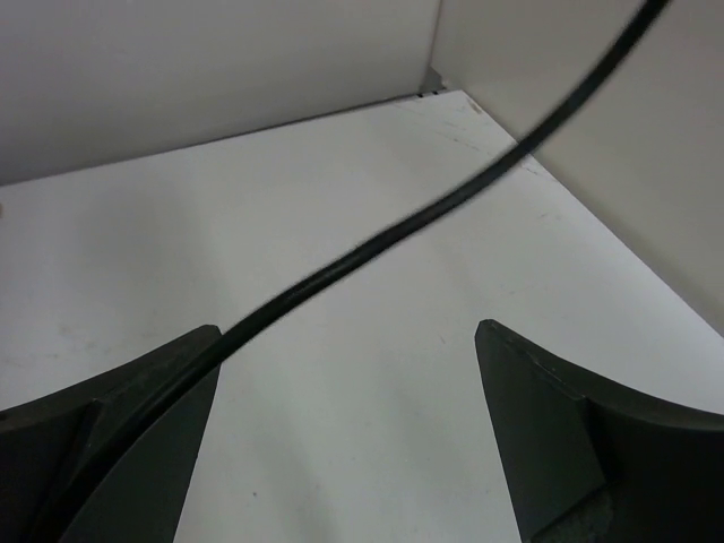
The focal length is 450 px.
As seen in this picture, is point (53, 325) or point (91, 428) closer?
point (91, 428)

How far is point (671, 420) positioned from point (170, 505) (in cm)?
10.9

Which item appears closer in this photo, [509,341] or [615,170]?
[509,341]

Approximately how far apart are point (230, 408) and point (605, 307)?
0.392 metres

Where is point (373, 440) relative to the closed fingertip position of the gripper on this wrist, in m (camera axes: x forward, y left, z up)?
(0.225, -0.013, -0.120)

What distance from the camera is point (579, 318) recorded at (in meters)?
0.462

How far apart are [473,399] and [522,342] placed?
0.303 m

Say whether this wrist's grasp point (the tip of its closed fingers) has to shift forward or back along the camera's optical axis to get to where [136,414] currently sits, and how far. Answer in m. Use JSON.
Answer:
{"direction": "back", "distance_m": 0.055}

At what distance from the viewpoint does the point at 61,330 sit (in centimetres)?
42.4

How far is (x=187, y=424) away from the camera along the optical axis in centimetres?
12.0

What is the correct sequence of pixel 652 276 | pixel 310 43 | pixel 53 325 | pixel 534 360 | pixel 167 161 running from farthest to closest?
pixel 310 43 → pixel 167 161 → pixel 652 276 → pixel 53 325 → pixel 534 360

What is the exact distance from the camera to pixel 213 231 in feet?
1.690

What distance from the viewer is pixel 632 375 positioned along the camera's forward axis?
424 mm

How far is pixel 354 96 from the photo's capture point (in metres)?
0.779

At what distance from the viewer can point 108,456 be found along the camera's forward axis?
0.274 ft

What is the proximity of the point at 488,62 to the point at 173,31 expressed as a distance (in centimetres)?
44.2

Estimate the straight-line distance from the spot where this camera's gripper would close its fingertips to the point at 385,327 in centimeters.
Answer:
29.9

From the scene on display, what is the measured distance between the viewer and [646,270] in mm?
506

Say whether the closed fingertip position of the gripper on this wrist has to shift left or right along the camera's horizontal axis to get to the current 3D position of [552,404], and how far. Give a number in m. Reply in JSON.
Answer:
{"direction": "right", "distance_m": 0.043}

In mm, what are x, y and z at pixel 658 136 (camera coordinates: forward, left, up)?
(469, -313, 147)

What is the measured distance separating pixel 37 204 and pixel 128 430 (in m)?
0.569

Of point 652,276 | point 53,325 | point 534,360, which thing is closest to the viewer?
point 534,360

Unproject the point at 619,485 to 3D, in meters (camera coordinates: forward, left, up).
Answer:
(0.067, -0.039, -0.032)

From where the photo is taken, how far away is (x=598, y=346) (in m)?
0.441

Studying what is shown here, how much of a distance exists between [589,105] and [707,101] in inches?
5.19

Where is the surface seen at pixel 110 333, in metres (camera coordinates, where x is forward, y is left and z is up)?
(0.426, 0.244, -0.056)

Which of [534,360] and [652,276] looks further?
[652,276]
